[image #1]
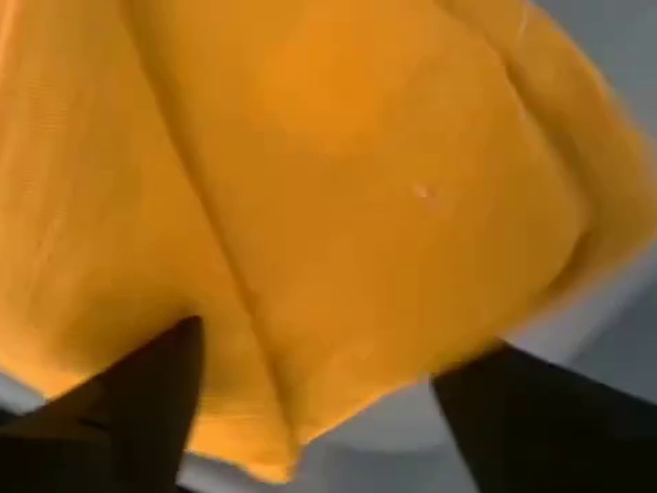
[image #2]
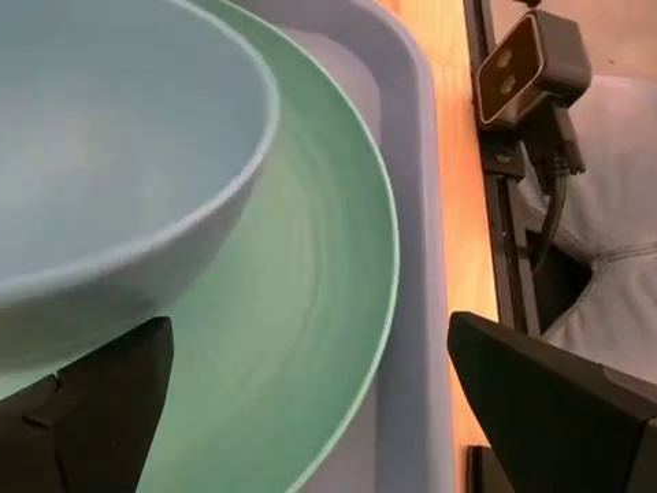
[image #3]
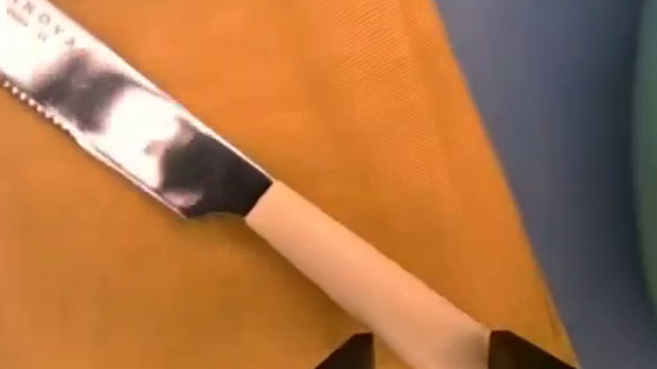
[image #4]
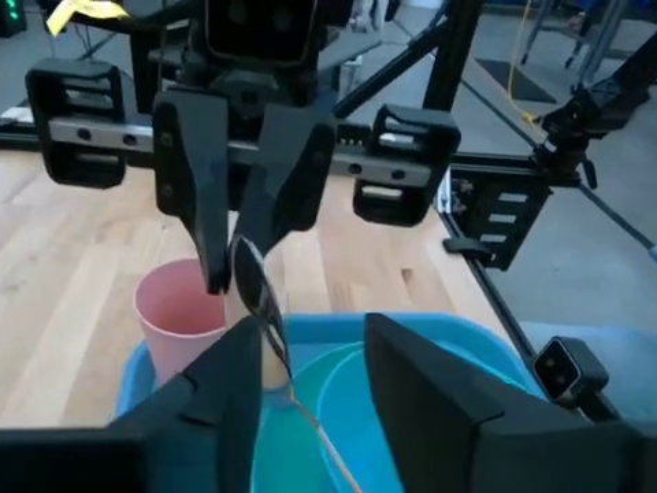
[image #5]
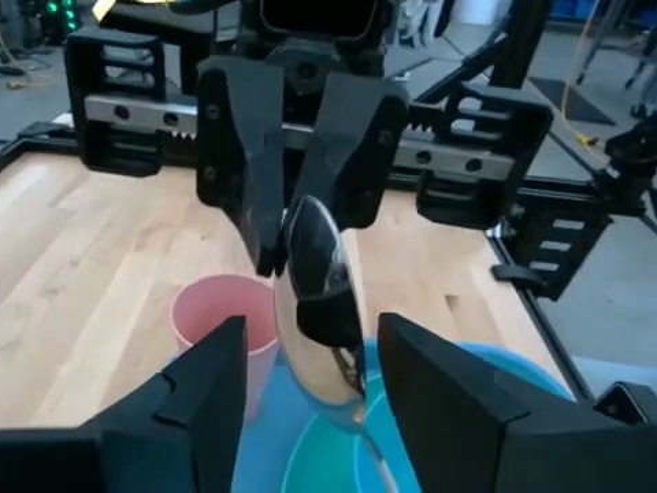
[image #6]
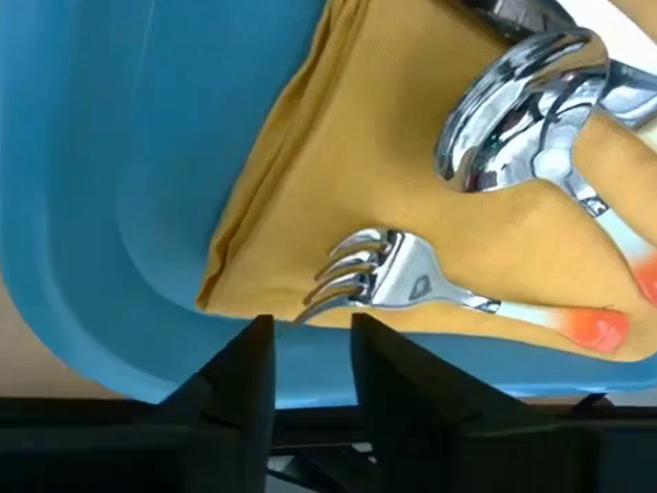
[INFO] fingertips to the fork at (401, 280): Right by 2.7 cm, up by 0.6 cm, forward by 1.6 cm
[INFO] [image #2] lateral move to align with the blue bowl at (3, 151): Left by 11.2 cm
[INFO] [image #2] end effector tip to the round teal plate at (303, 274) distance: 7.0 cm
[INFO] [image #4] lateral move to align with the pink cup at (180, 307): Left by 7.9 cm
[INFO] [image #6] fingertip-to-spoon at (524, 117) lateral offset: Right by 4.3 cm
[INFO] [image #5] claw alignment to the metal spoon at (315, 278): Right by 0.1 cm, up by 1.6 cm
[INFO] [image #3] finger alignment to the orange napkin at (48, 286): Left by 6.9 cm, up by 1.8 cm
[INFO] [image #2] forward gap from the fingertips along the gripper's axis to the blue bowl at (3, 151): 7.6 cm
